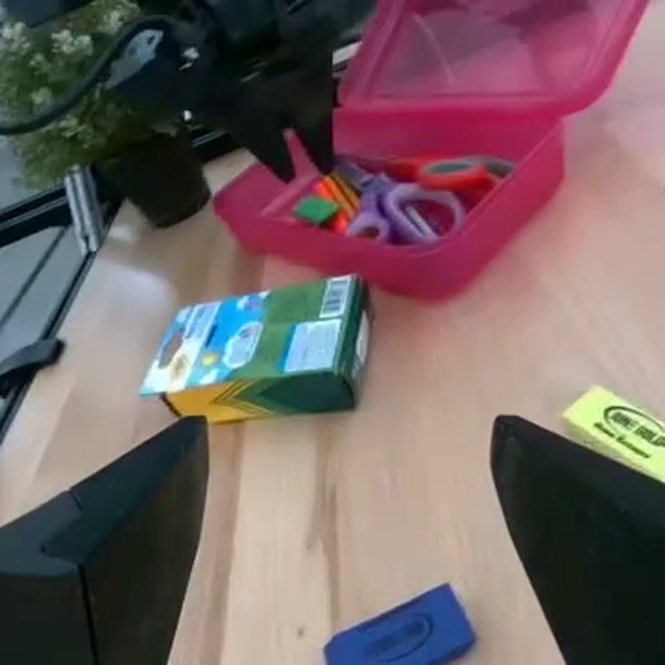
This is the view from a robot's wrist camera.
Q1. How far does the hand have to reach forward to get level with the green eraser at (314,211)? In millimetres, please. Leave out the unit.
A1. 318

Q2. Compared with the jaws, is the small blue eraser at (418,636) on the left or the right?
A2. right

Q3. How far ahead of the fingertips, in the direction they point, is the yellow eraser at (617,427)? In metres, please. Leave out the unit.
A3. 0.095

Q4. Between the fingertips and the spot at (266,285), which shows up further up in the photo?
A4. the spot at (266,285)

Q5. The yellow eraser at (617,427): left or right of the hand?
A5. right

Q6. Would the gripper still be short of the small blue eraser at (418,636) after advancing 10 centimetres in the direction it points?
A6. no

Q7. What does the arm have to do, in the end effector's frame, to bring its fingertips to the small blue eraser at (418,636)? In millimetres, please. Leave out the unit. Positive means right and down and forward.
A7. [31, 103, 50]

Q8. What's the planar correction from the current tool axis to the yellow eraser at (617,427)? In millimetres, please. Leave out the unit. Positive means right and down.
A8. [109, 52]

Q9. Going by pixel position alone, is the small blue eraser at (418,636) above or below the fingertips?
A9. below

